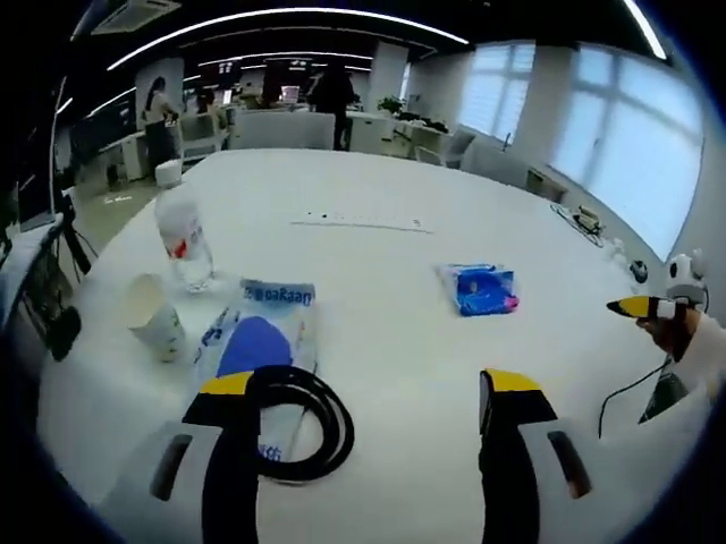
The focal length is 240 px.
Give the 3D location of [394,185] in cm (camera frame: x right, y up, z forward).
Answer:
(7.2, 24.8, 67.6)

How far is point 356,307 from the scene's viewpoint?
0.31 meters

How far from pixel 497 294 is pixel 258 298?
14.22 inches

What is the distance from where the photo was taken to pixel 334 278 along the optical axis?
1.118 feet

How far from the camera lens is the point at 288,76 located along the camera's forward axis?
7.281ft

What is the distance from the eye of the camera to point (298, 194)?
0.53 metres

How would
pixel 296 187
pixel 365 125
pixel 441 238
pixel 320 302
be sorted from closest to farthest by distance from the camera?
pixel 320 302 → pixel 441 238 → pixel 296 187 → pixel 365 125

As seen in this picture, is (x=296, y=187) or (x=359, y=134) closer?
(x=296, y=187)

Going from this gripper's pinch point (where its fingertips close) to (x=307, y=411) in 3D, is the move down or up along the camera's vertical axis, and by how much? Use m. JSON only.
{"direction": "down", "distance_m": 0.085}

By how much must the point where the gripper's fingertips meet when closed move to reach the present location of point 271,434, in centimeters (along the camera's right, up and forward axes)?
(-8.5, -9.6, 3.8)

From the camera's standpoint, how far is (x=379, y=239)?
1.433 ft

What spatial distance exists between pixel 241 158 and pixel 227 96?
2966mm

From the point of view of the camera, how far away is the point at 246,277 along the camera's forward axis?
31.0 centimetres

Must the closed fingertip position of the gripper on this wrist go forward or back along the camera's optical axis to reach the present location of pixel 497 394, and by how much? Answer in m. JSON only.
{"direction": "back", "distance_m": 0.040}

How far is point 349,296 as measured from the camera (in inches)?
12.59

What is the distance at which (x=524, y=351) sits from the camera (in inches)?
11.25

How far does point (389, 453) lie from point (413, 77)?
6.97m

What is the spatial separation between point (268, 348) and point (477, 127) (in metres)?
4.19

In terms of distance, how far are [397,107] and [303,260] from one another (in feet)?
11.62

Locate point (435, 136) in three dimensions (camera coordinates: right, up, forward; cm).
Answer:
(91.5, 186.4, 291.1)

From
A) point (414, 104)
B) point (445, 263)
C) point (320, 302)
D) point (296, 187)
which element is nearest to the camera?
point (320, 302)

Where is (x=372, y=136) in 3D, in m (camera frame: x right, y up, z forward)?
(0.037, 1.749, 2.818)

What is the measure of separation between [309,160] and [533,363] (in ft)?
2.74

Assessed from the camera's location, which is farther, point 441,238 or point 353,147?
point 353,147

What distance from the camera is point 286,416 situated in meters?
0.18

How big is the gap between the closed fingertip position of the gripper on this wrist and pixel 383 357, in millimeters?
143
